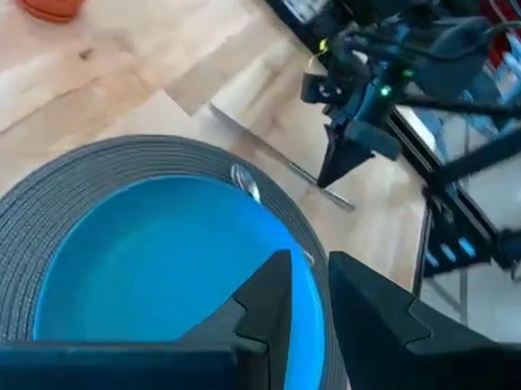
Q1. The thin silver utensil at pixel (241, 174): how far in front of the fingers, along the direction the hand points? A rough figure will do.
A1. Approximately 32cm.

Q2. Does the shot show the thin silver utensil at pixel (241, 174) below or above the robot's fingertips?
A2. In the shot, the thin silver utensil at pixel (241, 174) is above the robot's fingertips.

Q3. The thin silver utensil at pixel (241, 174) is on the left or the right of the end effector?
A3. Left, that's it.

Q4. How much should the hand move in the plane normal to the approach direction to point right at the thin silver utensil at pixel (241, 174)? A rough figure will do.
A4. You'd move 5cm to the left and 6cm down.

